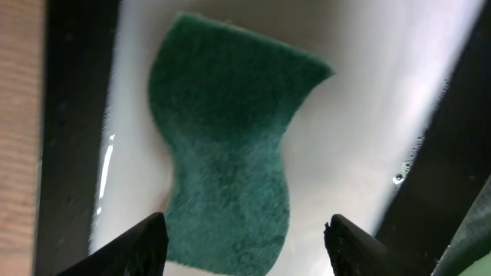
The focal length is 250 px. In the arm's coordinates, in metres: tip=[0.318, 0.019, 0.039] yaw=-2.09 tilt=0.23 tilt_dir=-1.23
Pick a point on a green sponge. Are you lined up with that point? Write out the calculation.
Green sponge: pixel (232, 80)
Spot straight below the gripper: (238, 200)
Gap right in the picture: about -0.002 m
Gap up in the picture: about 0.053 m
Picture right, in the arm's axes = (cos(yaw), sin(yaw)) = (cos(-2.09), sin(-2.09)) = (-0.496, -0.868)
Picture up, in the arm's axes = (-sin(yaw), cos(yaw)) = (0.868, -0.496)
Move = gap right * picture right + gap up * picture up = -0.002 * (-0.496, -0.868) + 0.053 * (0.868, -0.496) = (0.047, -0.025) m
New position = tip + move = (0.318, 0.019) + (0.047, -0.025) = (0.365, -0.006) m
Length of the move = sqrt(0.047^2 + (-0.025)^2) = 0.053 m
Lined up (within 0.02 m)? 0.053 >= 0.02, so no
